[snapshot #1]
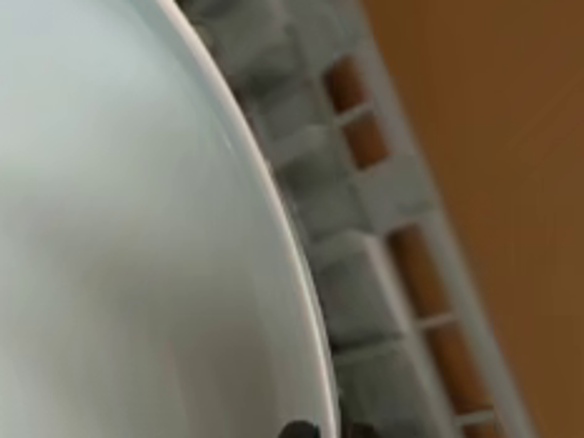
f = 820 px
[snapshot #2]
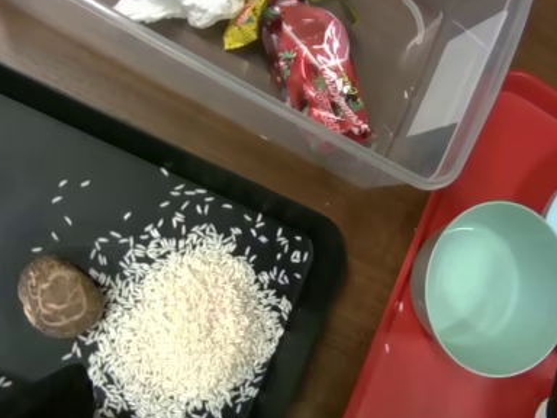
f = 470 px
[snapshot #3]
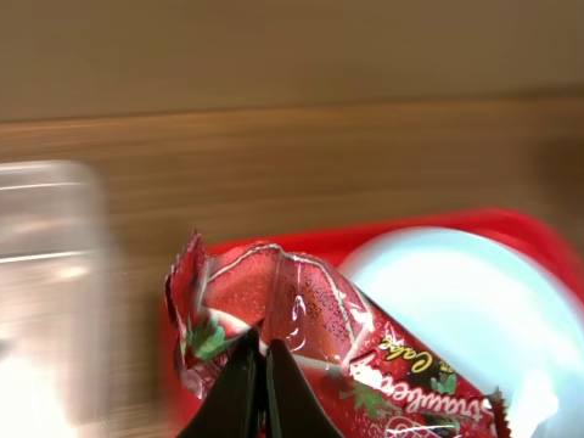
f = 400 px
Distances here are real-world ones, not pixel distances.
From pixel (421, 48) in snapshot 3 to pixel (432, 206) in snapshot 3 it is 13.2 cm.
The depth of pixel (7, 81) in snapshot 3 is 28.5 cm.
